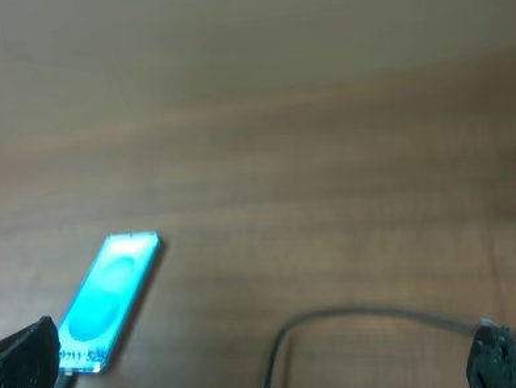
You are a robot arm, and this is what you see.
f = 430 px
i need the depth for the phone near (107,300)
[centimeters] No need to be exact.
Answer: roughly 39cm
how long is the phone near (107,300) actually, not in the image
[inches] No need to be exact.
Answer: roughly 6in
